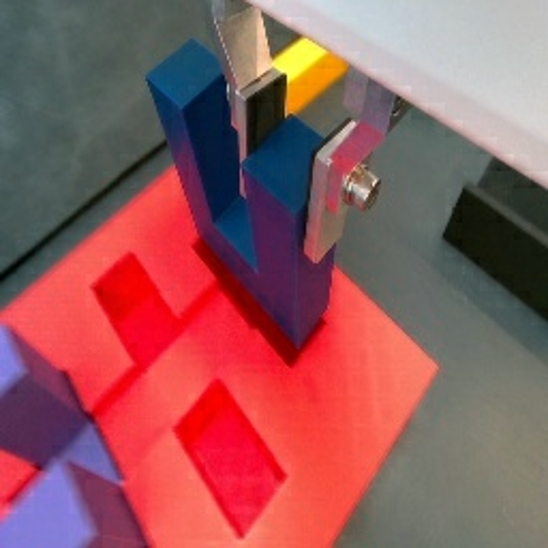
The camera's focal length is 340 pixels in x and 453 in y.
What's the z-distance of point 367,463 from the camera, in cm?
~18.0 centimeters.
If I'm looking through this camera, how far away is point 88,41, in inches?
~13.2 inches.
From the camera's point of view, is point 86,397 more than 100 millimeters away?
Yes.
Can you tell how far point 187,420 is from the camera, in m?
~0.212 meters.
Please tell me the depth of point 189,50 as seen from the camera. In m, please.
~0.171 meters.
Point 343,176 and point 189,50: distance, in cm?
~11.1 centimeters.
